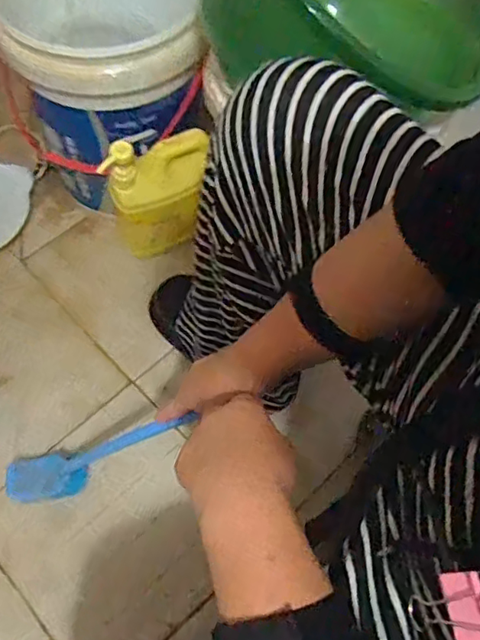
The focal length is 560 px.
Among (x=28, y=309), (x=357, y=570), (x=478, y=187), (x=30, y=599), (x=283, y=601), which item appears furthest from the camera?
(x=28, y=309)

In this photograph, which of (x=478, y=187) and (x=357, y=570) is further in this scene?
(x=357, y=570)

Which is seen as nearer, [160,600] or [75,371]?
[160,600]

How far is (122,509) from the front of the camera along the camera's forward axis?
749 millimetres

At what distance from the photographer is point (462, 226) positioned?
1.125ft

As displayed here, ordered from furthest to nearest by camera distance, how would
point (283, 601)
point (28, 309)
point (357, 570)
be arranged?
1. point (28, 309)
2. point (357, 570)
3. point (283, 601)

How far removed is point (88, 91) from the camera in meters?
0.708

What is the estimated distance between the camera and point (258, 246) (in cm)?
51.2

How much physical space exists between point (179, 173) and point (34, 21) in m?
0.399

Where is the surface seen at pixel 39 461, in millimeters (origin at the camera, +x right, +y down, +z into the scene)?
(-271, 191, 727)

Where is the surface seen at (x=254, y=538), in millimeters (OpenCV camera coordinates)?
(7, 114, 289)

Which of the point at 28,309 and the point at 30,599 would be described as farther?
the point at 28,309

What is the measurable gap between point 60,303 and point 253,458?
2.134ft

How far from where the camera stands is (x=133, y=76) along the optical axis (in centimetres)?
70.1

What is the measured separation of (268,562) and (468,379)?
0.177m

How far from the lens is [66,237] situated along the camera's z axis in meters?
0.947

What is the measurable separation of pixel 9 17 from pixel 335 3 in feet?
1.772

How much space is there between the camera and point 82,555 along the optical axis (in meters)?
0.725

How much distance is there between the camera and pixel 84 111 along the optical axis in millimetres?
766

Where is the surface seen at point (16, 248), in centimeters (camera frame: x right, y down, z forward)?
(-38.5, -12.1, 94.0)

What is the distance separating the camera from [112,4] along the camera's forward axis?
0.901 metres

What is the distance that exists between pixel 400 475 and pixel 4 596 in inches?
22.47

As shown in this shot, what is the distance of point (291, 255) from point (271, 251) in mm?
21
